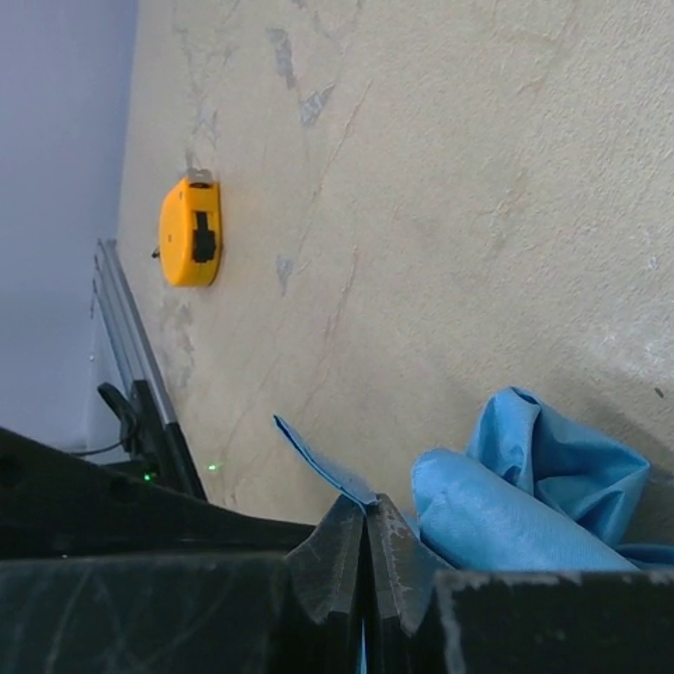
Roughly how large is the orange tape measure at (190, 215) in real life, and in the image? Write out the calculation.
Actual size: about 6.2 cm
Endpoints: (190, 174), (190, 287)
Size in pixels = 287 - 174 = 113 px
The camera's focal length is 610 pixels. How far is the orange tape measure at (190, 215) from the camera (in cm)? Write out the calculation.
Depth = focal length * actual size / size in pixels = 610 * 6.2 / 113 = 33.5 cm
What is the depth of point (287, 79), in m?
0.263
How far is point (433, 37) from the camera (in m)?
0.181
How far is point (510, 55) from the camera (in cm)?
15.6
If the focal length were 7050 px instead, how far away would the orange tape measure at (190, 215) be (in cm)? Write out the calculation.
Depth = focal length * actual size / size in pixels = 7050 * 6.2 / 113 = 386.8 cm
